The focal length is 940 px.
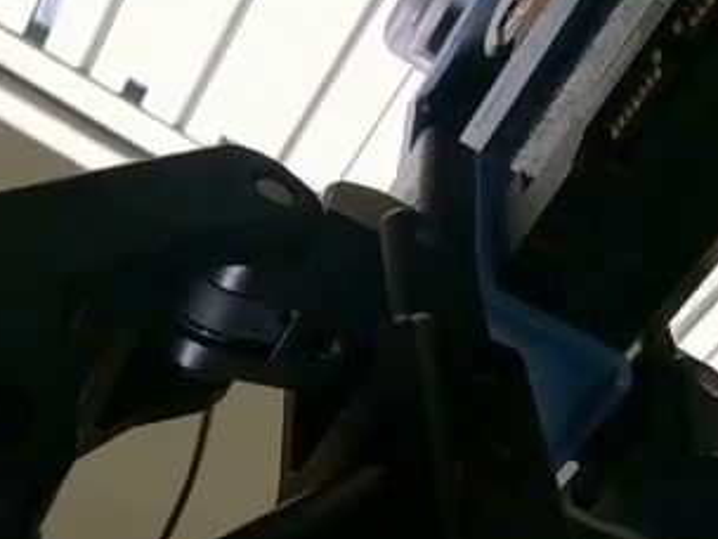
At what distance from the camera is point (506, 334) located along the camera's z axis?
0.122 metres

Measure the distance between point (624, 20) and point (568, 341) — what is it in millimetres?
45

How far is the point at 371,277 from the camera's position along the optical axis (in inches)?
4.51

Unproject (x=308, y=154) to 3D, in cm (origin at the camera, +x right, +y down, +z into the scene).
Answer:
(-1.9, -4.5, 37.2)

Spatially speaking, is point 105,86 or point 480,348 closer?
point 480,348

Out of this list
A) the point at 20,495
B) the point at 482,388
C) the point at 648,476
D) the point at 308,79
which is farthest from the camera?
the point at 308,79

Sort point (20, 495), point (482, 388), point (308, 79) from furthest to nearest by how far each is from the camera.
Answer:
point (308, 79) → point (482, 388) → point (20, 495)

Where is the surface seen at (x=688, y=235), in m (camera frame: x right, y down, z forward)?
(0.044, -0.005, 0.120)

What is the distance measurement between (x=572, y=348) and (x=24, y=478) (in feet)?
0.242

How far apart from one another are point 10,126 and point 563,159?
0.313m

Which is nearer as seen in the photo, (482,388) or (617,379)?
(482,388)

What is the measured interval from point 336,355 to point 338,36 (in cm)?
25.3

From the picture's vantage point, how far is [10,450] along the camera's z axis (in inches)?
2.81

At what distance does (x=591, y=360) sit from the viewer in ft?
0.401

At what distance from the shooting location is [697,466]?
10.0cm

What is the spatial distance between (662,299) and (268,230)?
0.179 ft

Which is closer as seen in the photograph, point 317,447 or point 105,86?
point 317,447

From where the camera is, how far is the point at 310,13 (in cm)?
34.5

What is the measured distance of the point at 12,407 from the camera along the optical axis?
0.244 ft

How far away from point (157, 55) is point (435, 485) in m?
0.314

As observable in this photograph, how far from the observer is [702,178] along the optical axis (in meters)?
0.117

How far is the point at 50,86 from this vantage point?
0.377 meters

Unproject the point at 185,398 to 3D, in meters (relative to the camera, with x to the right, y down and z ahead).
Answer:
(-0.019, 0.014, 0.106)
